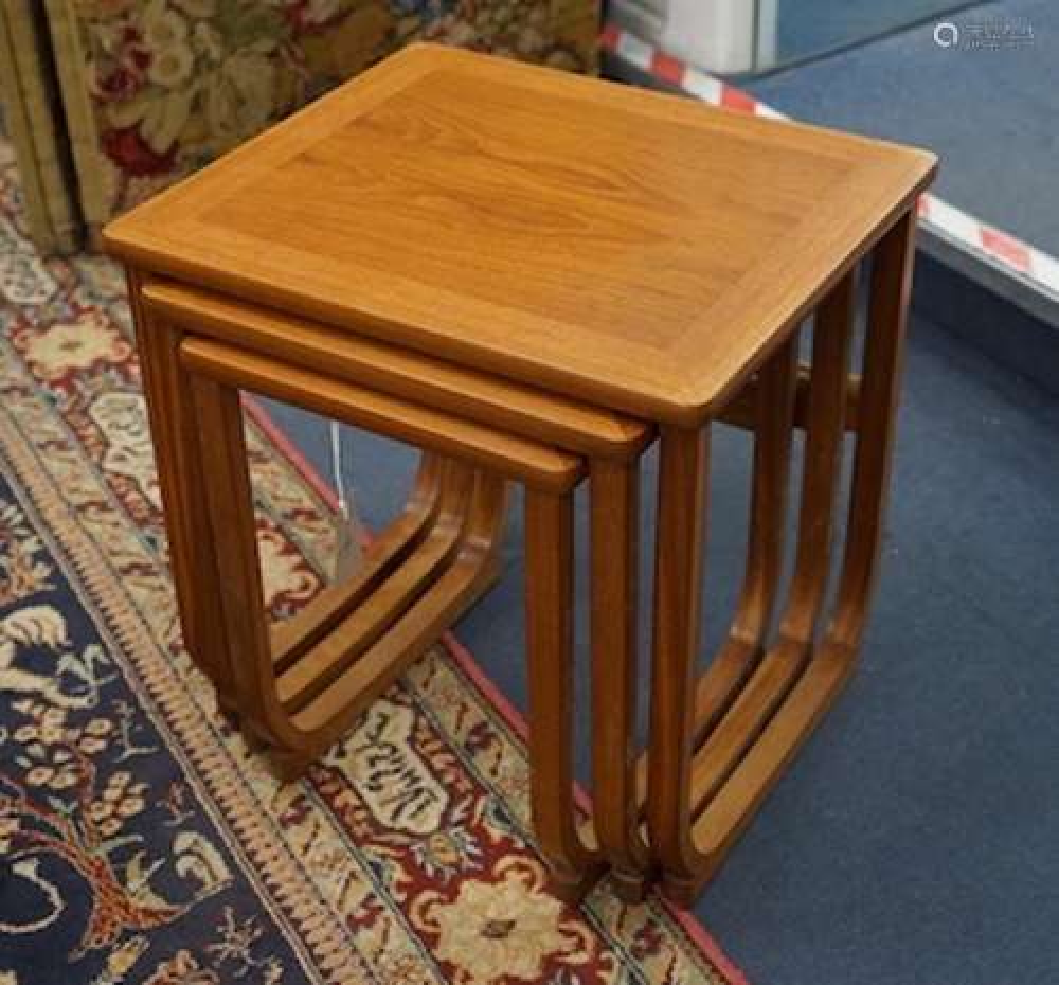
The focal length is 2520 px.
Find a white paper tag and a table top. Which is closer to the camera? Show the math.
White paper tag: at (344, 517), depth: about 244.8 cm
Table top: at (536, 223), depth: about 197.6 cm
Compare the depths: 197.6 < 244.8
Answer: table top
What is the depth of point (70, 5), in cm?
287.1
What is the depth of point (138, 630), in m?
2.470
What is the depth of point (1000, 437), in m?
2.741
